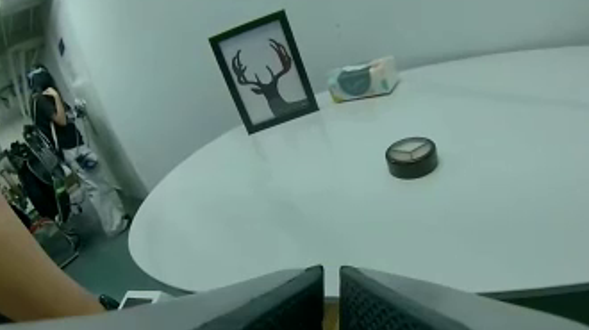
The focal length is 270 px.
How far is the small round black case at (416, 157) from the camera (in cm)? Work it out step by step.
Actual size ≈ 4.8 cm
Edge pixels: (386, 163), (437, 153)
Size in pixels = √((437 − 386)² + (163 − 153)²) = 52 px
Distance = focal length × actual size / size in pixels = 270 × 4.8 / 52 = 24.9 cm
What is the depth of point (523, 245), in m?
0.140
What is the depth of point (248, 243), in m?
0.231
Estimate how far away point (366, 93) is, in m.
0.498
